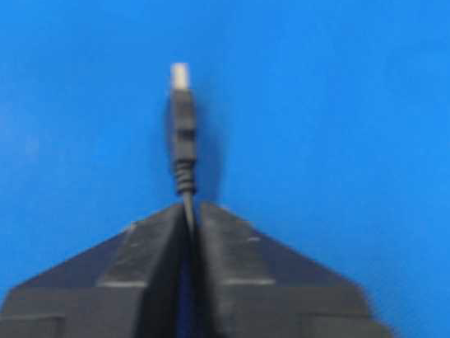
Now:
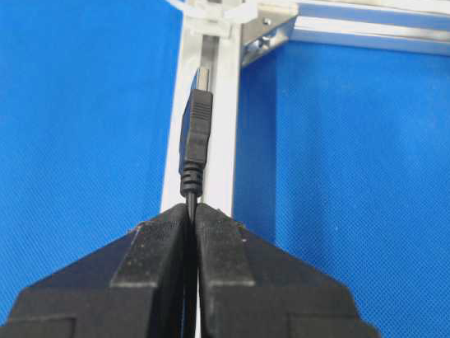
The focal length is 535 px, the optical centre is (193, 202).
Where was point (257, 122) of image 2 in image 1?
out of view
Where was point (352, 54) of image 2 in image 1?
out of view
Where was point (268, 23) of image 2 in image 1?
out of view
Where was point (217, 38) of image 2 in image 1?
out of view
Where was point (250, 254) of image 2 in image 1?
on the gripper
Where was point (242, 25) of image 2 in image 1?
out of view
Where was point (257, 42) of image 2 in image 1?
out of view
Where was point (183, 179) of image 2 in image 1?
moved
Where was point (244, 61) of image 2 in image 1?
out of view
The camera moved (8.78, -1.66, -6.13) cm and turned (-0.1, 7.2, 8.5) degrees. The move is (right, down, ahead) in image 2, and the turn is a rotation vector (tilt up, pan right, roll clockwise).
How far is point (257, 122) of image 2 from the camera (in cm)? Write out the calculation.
In image 1: out of view, so can't triangulate
Estimated depth ≈ 26.9 cm
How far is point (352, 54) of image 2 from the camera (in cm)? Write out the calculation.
In image 1: out of view, so can't triangulate
Estimated depth ≈ 29.4 cm
